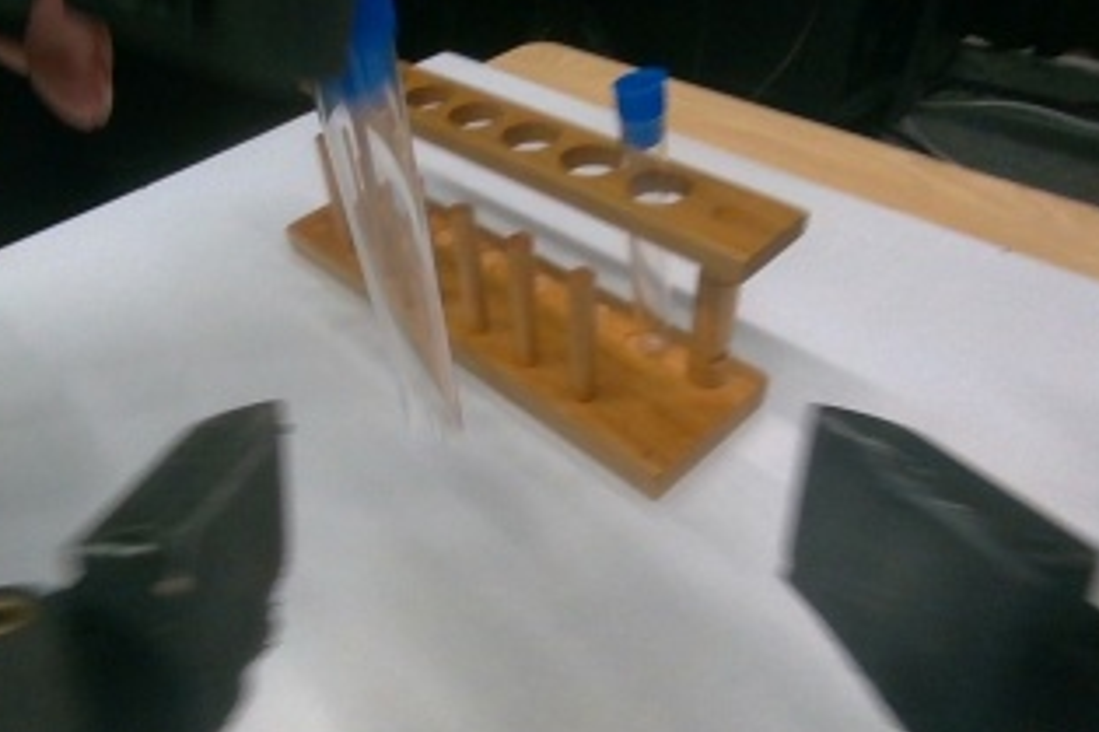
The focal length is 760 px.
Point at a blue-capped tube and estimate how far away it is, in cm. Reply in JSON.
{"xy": [358, 99], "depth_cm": 12.2}
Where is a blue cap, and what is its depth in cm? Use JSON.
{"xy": [642, 85], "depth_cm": 22.9}
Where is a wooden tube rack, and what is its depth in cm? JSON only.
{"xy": [642, 404], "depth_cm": 28.3}
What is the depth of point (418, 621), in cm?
24.8
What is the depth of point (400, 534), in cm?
27.3
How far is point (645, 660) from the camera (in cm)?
23.1
